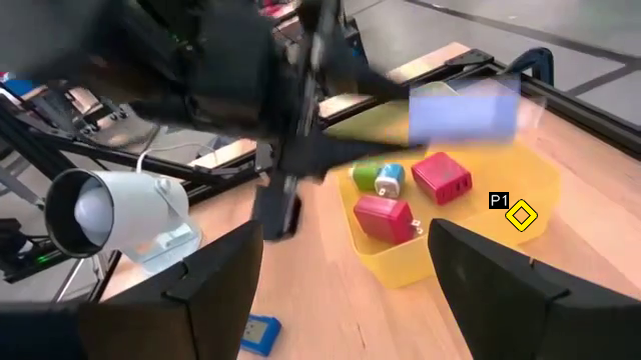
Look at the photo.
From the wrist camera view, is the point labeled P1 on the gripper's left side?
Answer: no
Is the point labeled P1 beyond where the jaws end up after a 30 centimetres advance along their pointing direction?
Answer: no
